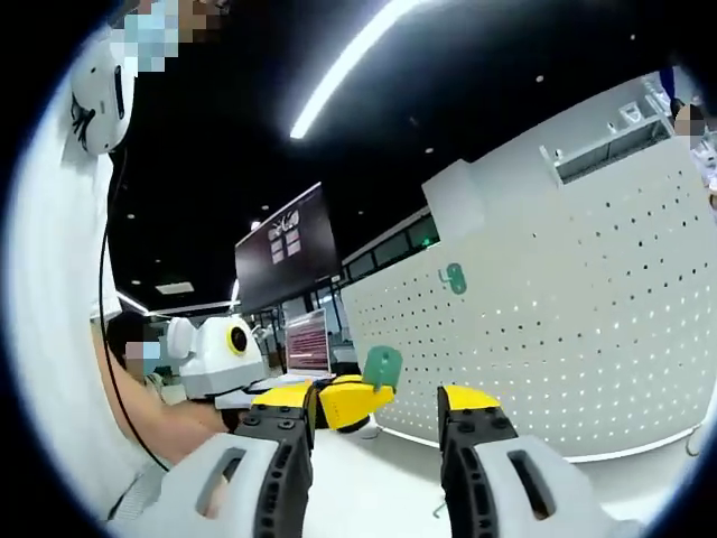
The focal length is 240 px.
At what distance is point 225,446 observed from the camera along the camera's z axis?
4.9 cm

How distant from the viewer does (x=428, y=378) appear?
379mm

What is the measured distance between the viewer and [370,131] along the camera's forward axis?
2.102 m

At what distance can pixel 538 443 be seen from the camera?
0.044 metres

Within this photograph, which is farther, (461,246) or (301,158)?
(301,158)

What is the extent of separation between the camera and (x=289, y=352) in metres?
0.968

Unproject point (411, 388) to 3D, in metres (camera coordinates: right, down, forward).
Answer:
(0.074, 0.215, 0.414)

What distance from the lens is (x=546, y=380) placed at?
0.221m

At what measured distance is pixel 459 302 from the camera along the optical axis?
1.061ft

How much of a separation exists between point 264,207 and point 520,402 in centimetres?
313.4

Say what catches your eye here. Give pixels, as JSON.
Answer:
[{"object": "table", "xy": [381, 493]}]

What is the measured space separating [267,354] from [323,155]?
3811 mm

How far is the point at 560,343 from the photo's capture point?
0.208m

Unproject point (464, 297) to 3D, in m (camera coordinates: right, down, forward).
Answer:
(0.129, 0.030, 0.317)

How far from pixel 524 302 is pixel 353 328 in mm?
393

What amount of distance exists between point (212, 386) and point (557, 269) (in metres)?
0.350

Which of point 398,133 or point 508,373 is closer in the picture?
point 508,373

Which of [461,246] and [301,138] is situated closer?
[461,246]
